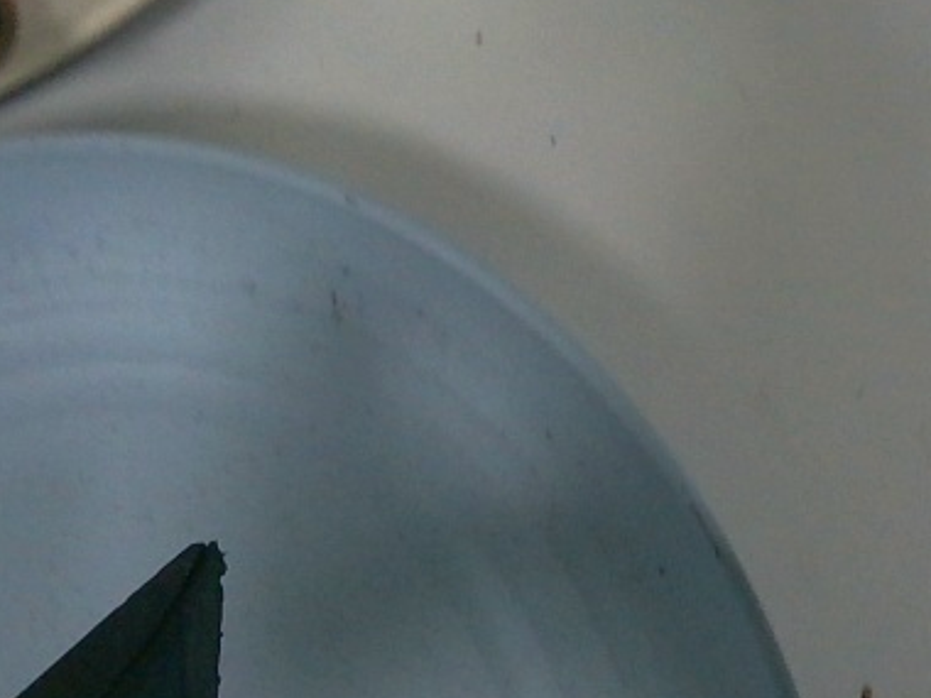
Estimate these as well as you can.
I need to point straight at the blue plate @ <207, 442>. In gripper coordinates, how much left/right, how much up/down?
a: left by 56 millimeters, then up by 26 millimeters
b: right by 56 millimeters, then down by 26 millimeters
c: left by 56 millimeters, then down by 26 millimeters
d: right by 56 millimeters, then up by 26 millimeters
c
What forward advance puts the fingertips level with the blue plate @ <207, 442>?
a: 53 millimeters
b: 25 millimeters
a
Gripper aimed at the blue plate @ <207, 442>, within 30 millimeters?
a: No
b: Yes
a
